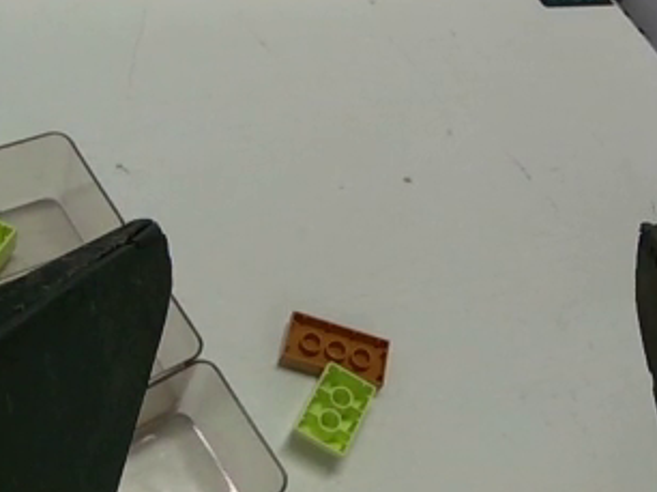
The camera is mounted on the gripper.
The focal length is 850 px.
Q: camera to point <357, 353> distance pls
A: around 0.529 metres
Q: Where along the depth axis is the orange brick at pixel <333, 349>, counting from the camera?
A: around 0.527 metres
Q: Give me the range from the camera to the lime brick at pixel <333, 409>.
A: around 0.487 metres
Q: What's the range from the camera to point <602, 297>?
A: around 0.629 metres
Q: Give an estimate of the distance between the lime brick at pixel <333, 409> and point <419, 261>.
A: around 0.148 metres
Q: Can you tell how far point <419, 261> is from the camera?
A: around 0.596 metres
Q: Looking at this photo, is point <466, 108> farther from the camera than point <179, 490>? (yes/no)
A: yes
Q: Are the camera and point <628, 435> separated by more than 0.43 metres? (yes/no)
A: yes
